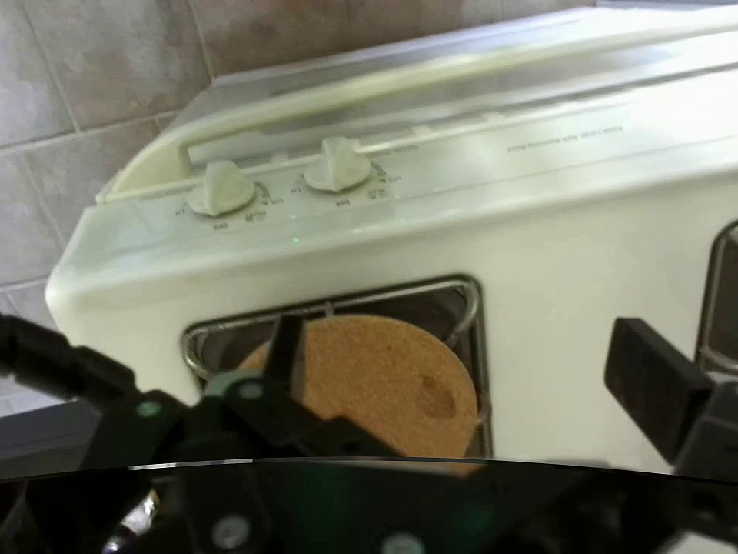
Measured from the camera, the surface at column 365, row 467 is 8.6 cm away.
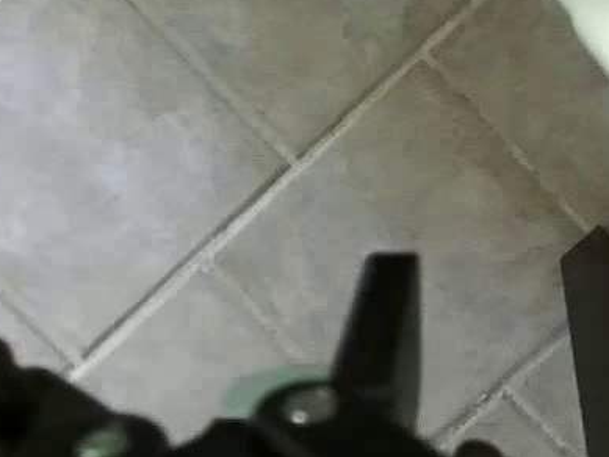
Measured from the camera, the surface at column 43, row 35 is 116.5 cm away.
